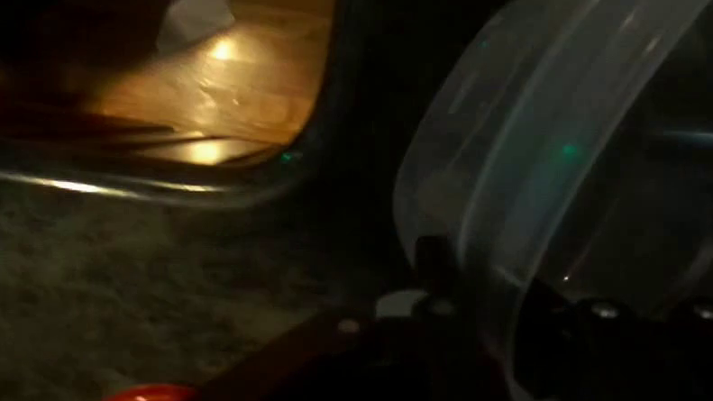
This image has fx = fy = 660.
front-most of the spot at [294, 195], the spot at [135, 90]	the spot at [294, 195]
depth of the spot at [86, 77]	1.23 meters
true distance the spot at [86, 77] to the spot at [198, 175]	1.04 meters
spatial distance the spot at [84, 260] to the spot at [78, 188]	0.03 meters
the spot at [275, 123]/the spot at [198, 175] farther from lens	the spot at [275, 123]
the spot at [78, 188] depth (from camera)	0.31 meters
